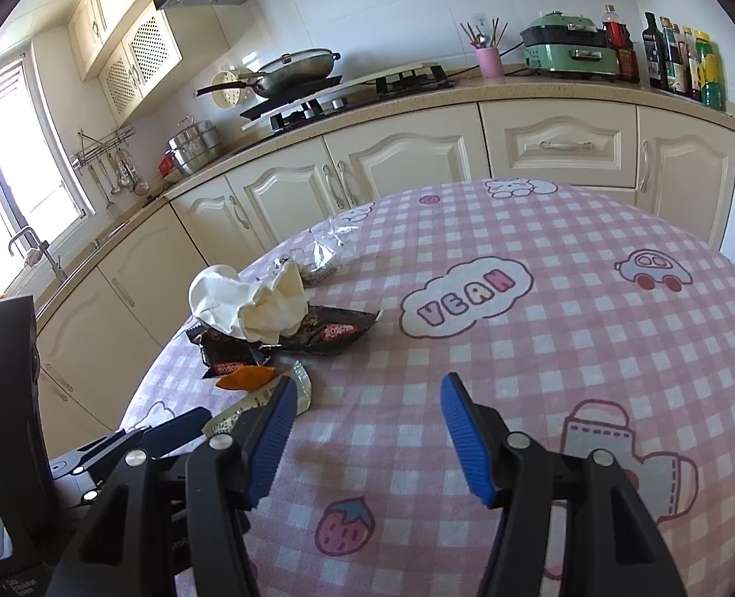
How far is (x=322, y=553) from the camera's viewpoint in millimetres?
101

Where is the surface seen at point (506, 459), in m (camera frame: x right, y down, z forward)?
(0.038, 0.044, 0.070)

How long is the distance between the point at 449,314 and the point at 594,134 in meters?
0.675

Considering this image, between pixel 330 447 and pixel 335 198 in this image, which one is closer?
pixel 330 447

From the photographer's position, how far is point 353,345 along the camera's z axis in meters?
0.195

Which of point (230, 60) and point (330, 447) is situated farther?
point (230, 60)

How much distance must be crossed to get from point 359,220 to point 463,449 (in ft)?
0.912

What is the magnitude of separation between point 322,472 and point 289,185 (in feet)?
2.878

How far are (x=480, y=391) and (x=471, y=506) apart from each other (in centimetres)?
5.9

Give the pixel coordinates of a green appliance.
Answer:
(571, 45)

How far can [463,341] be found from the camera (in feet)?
0.556

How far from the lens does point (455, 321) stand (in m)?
0.182

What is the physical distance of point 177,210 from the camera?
43.23 inches

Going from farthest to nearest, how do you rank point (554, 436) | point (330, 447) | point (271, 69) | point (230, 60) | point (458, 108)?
point (230, 60) > point (271, 69) > point (458, 108) > point (330, 447) > point (554, 436)

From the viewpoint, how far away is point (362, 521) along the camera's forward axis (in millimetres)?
110

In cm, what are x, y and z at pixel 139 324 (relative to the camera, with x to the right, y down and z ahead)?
(-89.8, 9.6, 96.3)

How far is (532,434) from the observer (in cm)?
11.5

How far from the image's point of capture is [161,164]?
1.390 m
